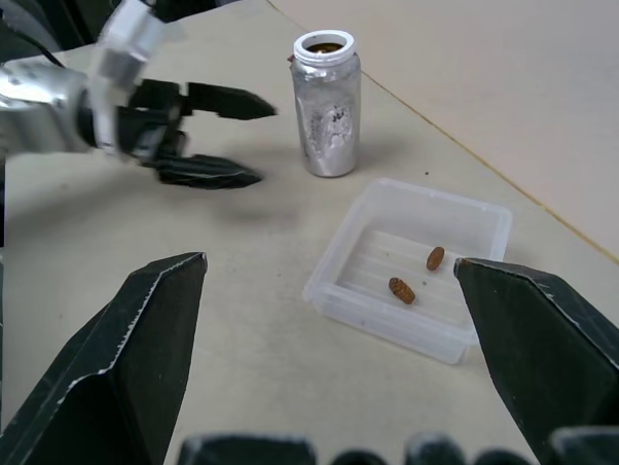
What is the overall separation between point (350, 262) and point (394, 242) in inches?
1.49

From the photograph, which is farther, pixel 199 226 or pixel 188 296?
pixel 199 226

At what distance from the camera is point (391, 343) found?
25.5cm

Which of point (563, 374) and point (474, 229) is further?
point (474, 229)

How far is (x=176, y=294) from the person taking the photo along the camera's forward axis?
0.264 feet

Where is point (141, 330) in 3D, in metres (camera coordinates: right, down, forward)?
(-0.027, 0.016, 0.065)

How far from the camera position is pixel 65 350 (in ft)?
0.201

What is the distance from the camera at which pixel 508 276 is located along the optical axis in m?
0.082

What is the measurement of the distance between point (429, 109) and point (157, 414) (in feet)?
1.352

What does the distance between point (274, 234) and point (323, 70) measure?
0.130 m

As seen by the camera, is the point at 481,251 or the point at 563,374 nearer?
the point at 563,374

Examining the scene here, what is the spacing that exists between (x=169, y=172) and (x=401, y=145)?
21.2cm

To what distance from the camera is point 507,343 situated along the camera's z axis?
0.269ft

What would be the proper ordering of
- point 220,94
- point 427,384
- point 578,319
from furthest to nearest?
point 220,94
point 427,384
point 578,319

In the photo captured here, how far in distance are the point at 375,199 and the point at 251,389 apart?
16.5 centimetres

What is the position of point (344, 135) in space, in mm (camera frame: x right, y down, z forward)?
(30, -81, 340)

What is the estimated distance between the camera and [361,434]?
22.2 cm

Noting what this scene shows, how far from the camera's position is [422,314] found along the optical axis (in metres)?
0.261

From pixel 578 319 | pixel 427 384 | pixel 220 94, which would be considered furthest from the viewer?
pixel 220 94

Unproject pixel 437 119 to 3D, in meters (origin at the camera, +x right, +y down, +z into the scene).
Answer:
(0.128, -0.113, 0.407)

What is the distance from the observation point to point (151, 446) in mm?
67

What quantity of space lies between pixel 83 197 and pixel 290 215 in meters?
0.197

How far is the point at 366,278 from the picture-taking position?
28.2cm
